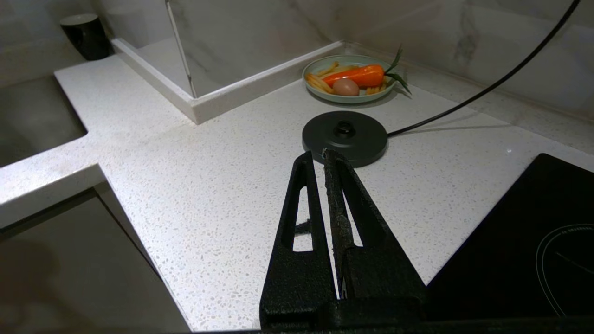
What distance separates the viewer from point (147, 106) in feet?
2.029

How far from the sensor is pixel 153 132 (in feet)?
1.805

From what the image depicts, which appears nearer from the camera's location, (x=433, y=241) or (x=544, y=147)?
(x=433, y=241)

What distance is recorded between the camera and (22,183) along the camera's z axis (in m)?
0.462

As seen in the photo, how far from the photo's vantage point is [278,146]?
503mm

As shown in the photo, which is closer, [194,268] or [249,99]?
[194,268]

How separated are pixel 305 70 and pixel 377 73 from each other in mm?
156

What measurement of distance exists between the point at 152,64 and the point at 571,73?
29.50 inches

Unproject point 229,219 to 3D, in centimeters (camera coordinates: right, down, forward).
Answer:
(-9.0, 6.7, 39.6)

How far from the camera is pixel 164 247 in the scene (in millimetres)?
372

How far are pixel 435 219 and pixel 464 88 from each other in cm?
31.1

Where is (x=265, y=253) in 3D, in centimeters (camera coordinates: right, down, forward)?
(-3.9, 10.1, 35.9)

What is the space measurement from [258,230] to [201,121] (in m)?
0.276

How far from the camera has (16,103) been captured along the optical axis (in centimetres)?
74.9

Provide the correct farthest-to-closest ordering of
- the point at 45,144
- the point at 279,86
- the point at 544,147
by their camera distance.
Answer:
1. the point at 45,144
2. the point at 279,86
3. the point at 544,147

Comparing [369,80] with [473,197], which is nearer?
[473,197]

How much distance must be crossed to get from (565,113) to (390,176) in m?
0.303

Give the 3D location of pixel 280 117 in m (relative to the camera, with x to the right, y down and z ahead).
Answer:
(-0.032, -0.097, 0.566)

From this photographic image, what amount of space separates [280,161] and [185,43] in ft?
0.807

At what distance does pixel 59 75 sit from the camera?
29.21 inches

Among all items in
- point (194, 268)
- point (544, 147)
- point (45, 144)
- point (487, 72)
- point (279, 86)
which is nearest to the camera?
point (194, 268)

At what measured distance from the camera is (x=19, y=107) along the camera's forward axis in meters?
0.756

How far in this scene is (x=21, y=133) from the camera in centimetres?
78.3
